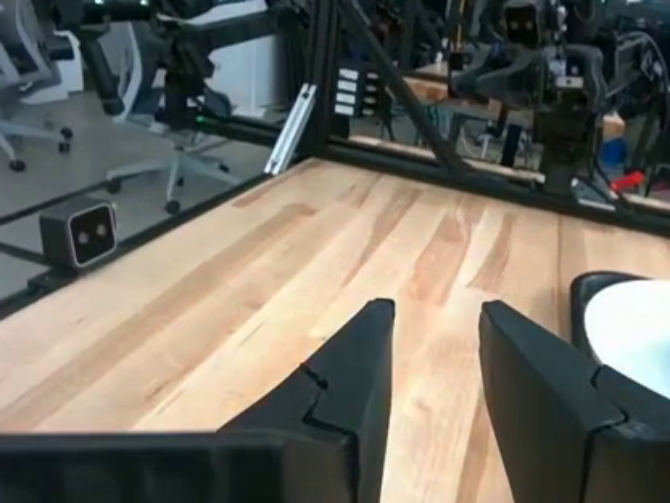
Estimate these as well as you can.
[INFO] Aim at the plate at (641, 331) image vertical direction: down
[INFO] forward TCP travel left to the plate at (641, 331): 27.1 cm
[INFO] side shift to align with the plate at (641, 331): 18.4 cm right
